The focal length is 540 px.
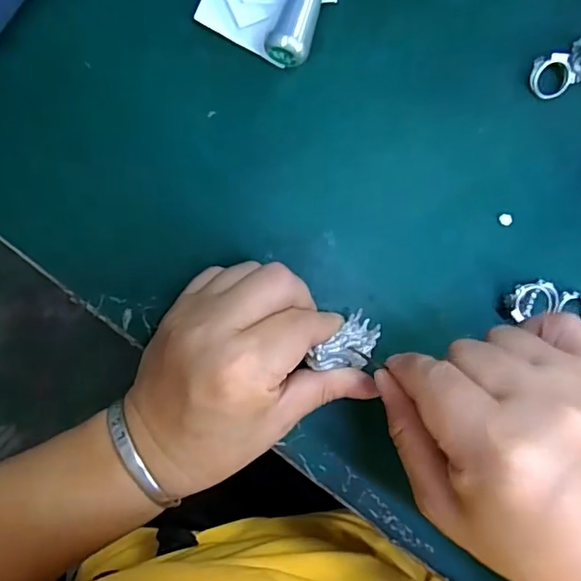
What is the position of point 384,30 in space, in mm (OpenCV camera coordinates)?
(48, -135, 284)

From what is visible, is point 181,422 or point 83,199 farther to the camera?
point 83,199

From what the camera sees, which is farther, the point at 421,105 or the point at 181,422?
the point at 421,105

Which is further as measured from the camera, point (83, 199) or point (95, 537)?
point (83, 199)

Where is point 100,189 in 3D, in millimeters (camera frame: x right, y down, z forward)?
(-97, -51, 270)

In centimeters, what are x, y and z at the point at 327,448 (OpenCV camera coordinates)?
(1.9, 8.3, 28.0)

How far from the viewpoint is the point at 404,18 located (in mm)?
285

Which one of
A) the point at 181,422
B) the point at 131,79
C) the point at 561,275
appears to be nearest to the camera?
the point at 181,422

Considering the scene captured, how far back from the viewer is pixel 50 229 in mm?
266

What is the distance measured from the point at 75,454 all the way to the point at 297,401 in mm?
101

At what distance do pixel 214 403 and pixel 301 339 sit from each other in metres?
0.046

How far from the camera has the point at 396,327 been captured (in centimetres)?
28.2

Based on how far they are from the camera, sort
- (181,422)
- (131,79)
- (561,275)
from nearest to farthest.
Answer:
1. (181,422)
2. (131,79)
3. (561,275)

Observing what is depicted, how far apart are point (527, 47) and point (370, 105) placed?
90 millimetres

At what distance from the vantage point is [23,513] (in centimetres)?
21.8

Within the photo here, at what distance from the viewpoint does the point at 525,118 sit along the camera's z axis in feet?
0.954

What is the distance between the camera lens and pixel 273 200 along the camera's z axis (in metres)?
0.278

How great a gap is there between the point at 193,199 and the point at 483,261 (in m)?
0.157

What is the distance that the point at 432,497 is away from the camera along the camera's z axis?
0.209 meters

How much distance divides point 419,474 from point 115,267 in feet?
0.568

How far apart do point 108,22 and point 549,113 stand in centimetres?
23.3

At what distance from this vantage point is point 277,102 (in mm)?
274

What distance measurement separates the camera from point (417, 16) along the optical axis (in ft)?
0.938
